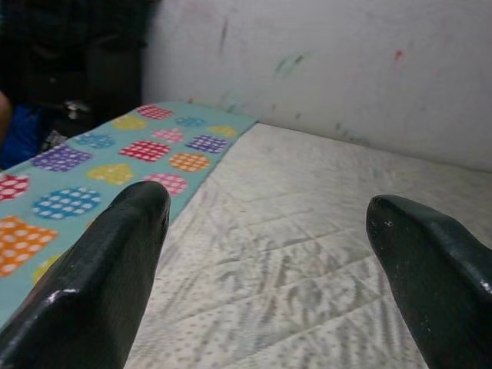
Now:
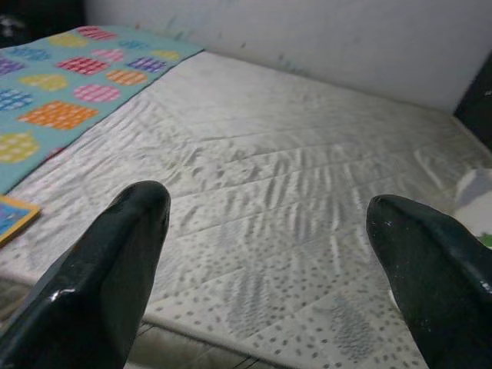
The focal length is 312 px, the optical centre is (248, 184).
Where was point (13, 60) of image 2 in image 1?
[80, 150]
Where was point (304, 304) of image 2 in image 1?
out of view
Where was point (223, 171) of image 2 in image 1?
[319, 290]
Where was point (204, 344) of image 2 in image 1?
out of view
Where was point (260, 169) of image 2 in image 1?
[361, 283]
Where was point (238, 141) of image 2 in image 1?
[324, 242]
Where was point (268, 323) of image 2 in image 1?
out of view
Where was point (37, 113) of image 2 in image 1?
hidden
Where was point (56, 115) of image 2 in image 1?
hidden
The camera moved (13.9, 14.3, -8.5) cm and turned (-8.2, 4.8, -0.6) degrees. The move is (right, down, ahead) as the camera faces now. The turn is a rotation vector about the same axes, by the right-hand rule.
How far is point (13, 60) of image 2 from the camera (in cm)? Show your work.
Match in image 1: (80, 150)
Lens distortion: small
With the camera's turn undone = (80, 150) rotated by (8.2, -4.8, 0.6) degrees = (40, 99)
Shift in y = 99 - 60 = 39 px
Pixels from centre = 99 - 184 = -85 px
Depth = (focal length × move down - pixels from centre × move ahead) / shift = (312 × 14.3 - (-85) × (-8.5)) / 39 = (4461.6 - 722.5) / 39 = 3739.1 / 39 = 95.9 cm
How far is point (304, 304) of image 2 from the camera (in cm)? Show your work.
Match in image 1: out of view, so can't triangulate
Depth ≈ 46.2 cm
